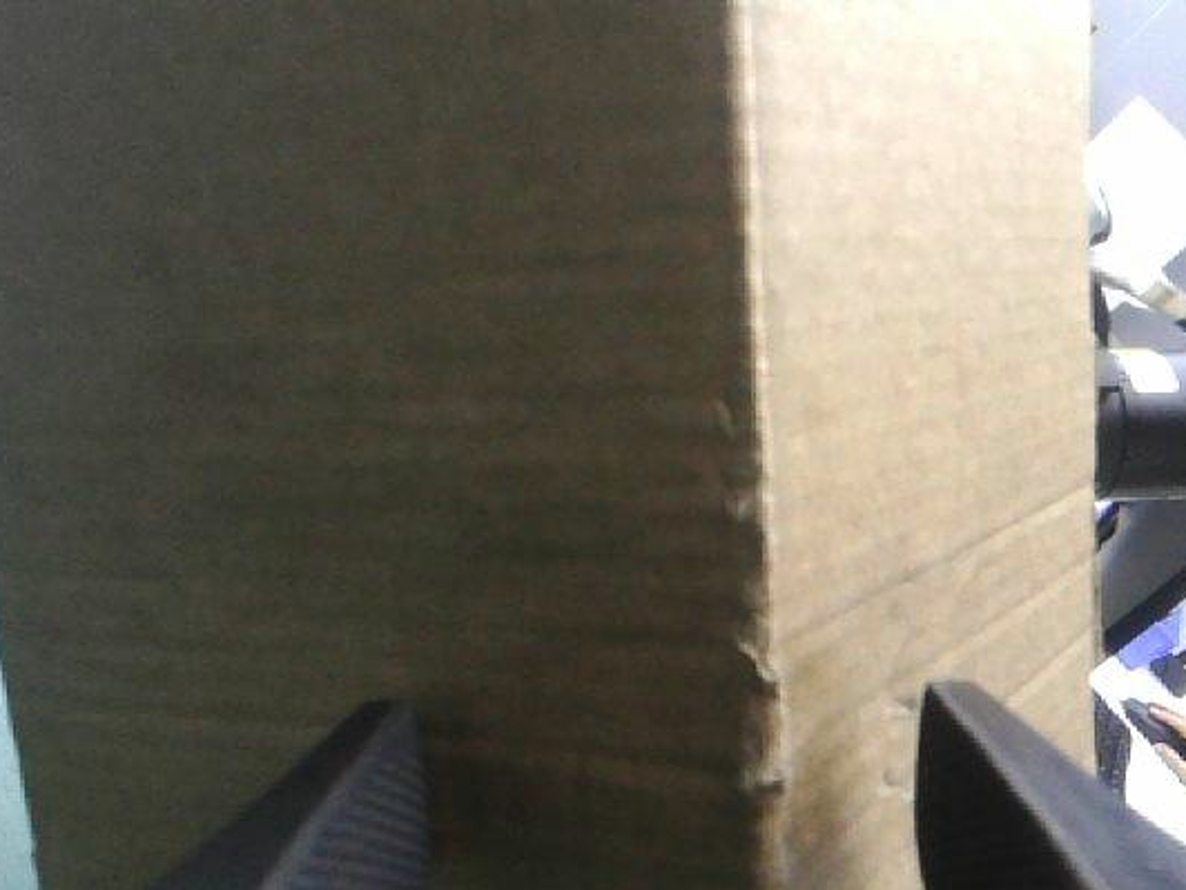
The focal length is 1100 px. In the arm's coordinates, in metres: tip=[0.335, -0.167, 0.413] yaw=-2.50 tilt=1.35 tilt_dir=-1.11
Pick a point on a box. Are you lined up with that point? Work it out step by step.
Box: pixel (745, 445)
Spot straight below the gripper: (672, 769)
Gap right in the picture ~ -0.020 m (measured in the arm's xy plane; from this camera angle, the point appears right of the landing spot)
Gap up in the picture ~ 0.004 m
Picture right, in the arm's axes = (cos(yaw), sin(yaw)) = (cos(-2.50), sin(-2.50)) = (-0.801, -0.598)
Picture up, in the arm's axes = (-sin(yaw), cos(yaw)) = (0.598, -0.801)
Move = gap right * picture right + gap up * picture up = -0.020 * (-0.801, -0.598) + 0.004 * (0.598, -0.801) = (0.018, 0.009) m
Target = tip + move = (0.335, -0.167) + (0.018, 0.009) = (0.353, -0.158) m
Distance to move = sqrt(0.018**2 + 0.009**2) = 0.02012 m
Lined up (within 0.02 m)? 0.02012 >= 0.02, so no
